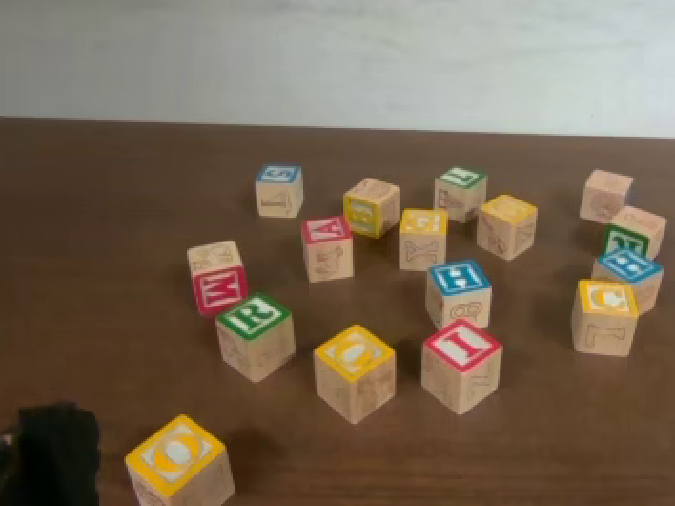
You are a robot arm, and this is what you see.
The yellow-faced wooden cube located at column 508, row 214 measures 0.041 meters across.
In camera coordinates, the yellow-faced wooden cube located at column 508, row 214 has a depth of 0.430 meters.
